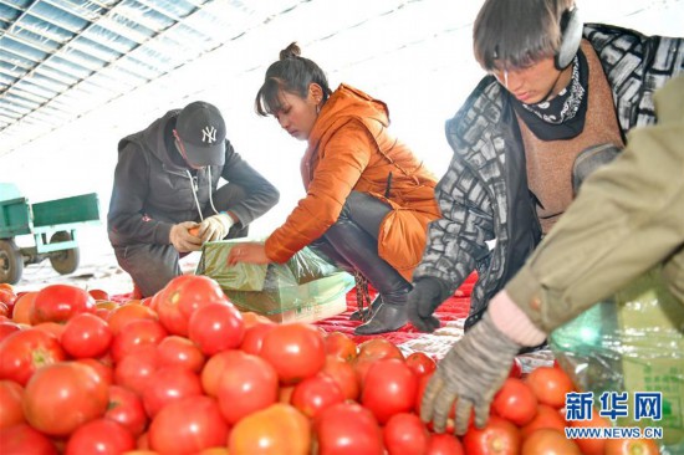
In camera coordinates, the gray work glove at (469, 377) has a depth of 1.15 metres.
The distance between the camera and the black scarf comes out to 1.59 metres.
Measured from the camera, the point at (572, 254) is 1.06 metres away.
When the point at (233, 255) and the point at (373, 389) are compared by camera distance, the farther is the point at (233, 255).
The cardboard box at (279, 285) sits 2.27 metres from the camera.
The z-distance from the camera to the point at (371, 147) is 2.18 metres.
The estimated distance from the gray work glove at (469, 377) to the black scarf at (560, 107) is 0.74 metres.
